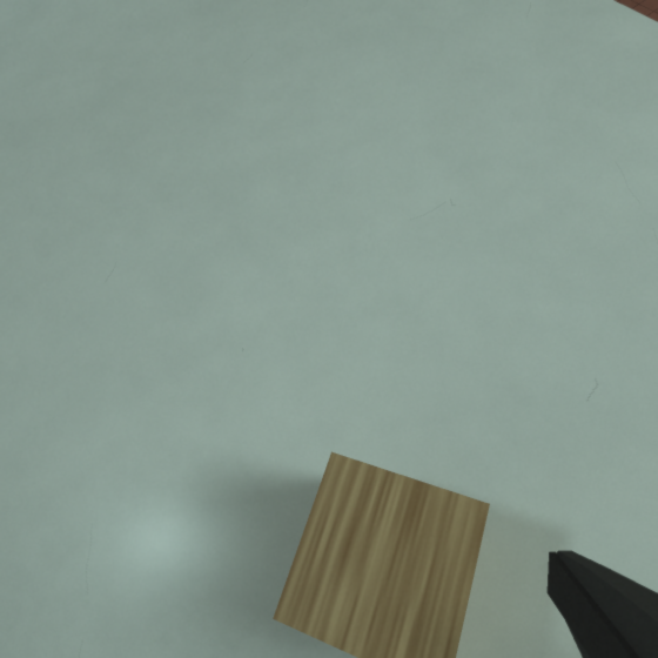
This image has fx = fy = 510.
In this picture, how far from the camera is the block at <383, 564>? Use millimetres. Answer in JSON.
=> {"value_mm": 181}
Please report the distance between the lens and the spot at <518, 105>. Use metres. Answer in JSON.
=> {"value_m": 0.350}
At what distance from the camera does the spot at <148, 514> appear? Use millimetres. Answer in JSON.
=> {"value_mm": 269}
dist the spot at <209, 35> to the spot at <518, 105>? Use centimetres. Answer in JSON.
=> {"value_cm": 28.2}
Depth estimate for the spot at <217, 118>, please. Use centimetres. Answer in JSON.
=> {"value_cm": 40.2}
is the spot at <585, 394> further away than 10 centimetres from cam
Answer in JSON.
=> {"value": true}
